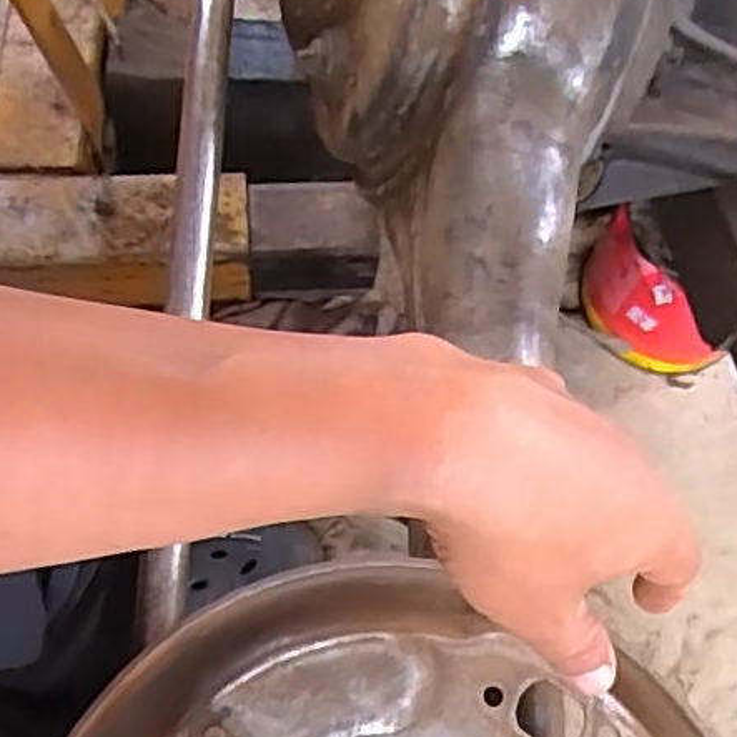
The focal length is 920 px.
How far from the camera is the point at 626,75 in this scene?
0.492 m

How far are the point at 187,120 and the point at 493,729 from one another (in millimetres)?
333

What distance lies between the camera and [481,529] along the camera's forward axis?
24.8cm

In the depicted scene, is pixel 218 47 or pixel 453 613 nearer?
pixel 453 613

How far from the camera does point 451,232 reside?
0.487 meters

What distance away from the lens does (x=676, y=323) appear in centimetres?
76.5

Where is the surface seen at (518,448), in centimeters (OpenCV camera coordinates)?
(4.0, 2.2, 25.0)

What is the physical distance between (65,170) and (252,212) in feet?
0.443

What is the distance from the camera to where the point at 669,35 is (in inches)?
19.79

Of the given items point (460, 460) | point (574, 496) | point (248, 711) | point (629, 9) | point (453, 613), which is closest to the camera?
point (460, 460)

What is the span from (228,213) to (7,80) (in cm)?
19.4

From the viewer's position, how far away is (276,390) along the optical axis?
24.8cm

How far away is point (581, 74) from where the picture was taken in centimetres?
48.4

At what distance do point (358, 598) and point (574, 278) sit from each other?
55.3 centimetres

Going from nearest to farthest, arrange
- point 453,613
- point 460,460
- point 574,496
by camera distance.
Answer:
point 460,460, point 574,496, point 453,613

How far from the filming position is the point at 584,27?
0.474m

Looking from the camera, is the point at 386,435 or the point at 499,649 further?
the point at 499,649

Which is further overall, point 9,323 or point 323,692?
point 323,692

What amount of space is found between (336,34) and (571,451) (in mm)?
357

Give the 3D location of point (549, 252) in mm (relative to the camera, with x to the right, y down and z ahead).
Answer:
(93, -59, 487)

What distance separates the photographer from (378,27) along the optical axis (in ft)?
1.649

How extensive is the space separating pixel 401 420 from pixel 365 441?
11 millimetres

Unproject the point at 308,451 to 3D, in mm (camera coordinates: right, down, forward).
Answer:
(-16, 23, 248)
